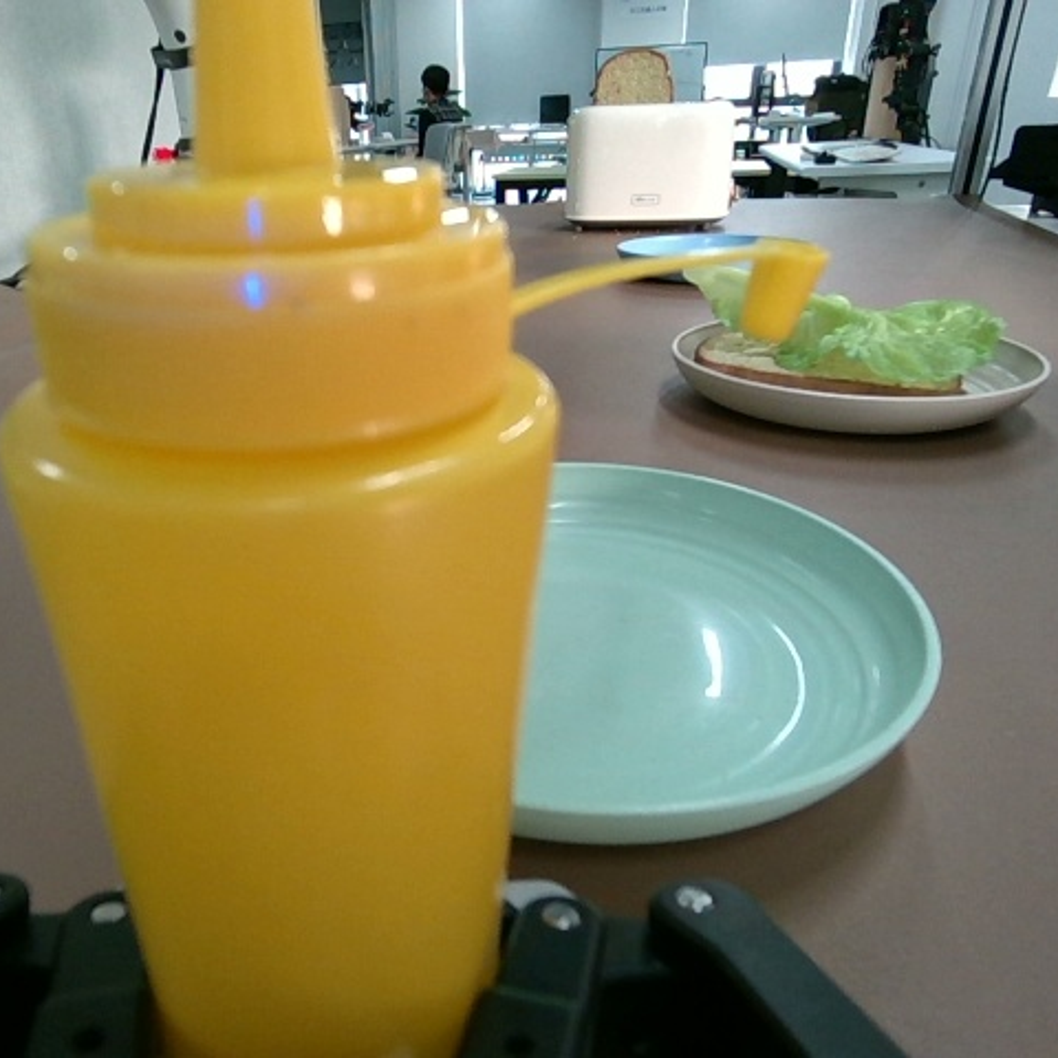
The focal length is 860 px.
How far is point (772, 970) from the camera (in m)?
0.101
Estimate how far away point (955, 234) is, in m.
1.048
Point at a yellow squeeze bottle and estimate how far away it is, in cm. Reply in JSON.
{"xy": [276, 457], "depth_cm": 6.0}
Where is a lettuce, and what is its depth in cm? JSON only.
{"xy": [924, 342], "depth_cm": 46.0}
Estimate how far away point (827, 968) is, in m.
0.170
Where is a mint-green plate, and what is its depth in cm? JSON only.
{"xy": [737, 655], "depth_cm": 25.6}
